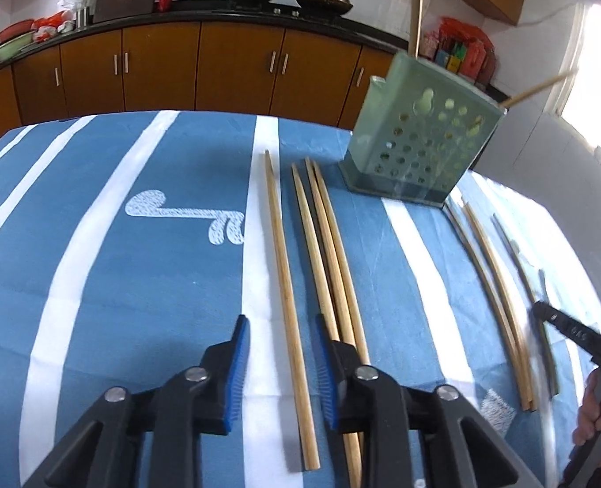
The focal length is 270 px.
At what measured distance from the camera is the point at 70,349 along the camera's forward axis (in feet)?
0.336

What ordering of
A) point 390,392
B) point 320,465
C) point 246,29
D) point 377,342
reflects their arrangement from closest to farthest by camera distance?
point 390,392, point 320,465, point 377,342, point 246,29

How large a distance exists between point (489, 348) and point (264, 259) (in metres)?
0.197

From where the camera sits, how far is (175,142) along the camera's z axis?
25.4cm

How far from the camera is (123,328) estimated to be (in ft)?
0.402

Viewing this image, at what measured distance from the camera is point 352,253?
20.4 cm

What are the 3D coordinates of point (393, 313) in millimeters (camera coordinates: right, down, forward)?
(65, 47, 176)

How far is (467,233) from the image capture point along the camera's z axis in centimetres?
27.6

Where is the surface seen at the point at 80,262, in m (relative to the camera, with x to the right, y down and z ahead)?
(-0.148, 0.011, 0.139)

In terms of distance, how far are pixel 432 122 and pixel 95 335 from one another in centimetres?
29.6

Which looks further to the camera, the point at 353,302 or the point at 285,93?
the point at 285,93

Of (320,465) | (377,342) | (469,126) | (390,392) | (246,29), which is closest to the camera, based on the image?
(390,392)

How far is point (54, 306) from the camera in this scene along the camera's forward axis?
0.113m

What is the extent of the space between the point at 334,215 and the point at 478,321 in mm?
157

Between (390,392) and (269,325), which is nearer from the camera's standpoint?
(390,392)

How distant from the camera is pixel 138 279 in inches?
5.72

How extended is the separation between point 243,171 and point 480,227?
0.928ft

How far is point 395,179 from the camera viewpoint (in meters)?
0.255

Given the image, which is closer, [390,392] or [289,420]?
[390,392]

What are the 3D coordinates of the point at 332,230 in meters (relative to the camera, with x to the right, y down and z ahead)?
(0.025, -0.010, 0.209)

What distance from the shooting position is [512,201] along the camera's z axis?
425 mm

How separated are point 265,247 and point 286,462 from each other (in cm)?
13.7

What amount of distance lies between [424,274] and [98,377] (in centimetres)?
24.0
